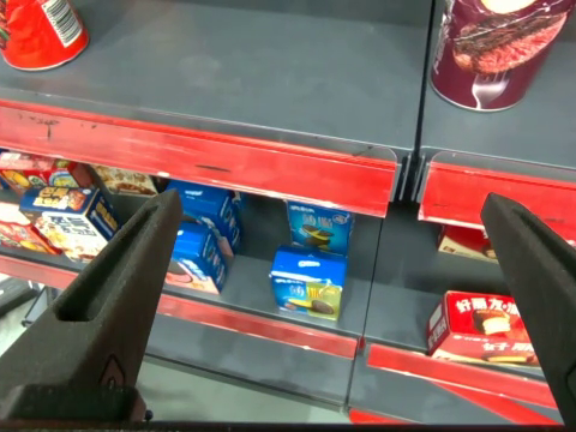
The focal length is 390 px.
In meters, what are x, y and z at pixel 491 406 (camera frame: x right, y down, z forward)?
(0.410, 0.384, 0.770)

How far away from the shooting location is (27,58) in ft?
0.968

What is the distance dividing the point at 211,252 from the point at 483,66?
0.396m

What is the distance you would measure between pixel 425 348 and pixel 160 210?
0.513 m

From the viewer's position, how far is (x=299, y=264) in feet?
1.505

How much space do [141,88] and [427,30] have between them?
0.219 metres

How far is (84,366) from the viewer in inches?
2.73

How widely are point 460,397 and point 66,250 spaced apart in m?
0.780

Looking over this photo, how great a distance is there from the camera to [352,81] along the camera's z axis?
0.272 meters

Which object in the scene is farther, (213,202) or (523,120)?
(213,202)

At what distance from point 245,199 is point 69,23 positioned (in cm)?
40.0

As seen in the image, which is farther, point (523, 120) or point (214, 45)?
point (214, 45)

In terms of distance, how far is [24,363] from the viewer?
0.069m

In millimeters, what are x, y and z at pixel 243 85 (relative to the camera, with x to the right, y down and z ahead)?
(-31, -91, 278)

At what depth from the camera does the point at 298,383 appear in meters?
0.834

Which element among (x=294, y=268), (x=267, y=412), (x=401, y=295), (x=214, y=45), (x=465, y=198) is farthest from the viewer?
(x=267, y=412)

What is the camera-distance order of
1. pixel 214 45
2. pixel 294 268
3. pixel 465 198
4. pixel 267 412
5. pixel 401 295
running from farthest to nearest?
pixel 267 412 > pixel 401 295 > pixel 294 268 > pixel 214 45 > pixel 465 198

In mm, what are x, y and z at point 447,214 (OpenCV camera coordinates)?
(101, -1, 245)

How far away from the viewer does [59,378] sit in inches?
2.60

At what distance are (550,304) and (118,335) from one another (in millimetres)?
94

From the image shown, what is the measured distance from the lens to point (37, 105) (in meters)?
0.284

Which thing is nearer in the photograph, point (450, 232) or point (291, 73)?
point (291, 73)

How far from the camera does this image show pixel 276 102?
265mm
